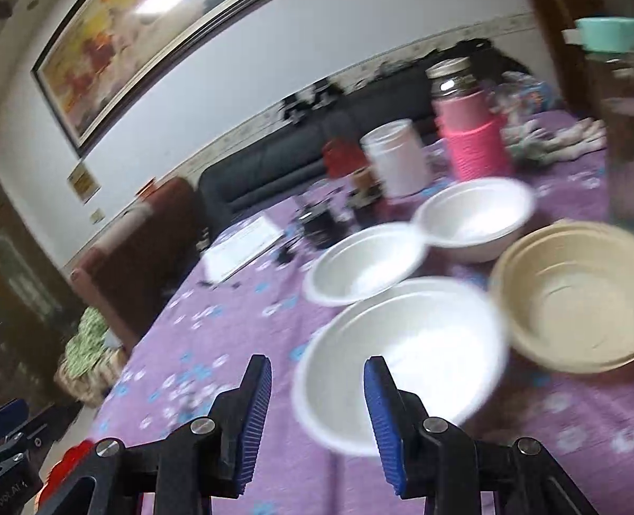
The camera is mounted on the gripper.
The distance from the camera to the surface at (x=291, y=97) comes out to 1.54 m.
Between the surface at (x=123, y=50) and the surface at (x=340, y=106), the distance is 1.45 m.
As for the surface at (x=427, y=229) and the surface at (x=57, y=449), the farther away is the surface at (x=57, y=449).
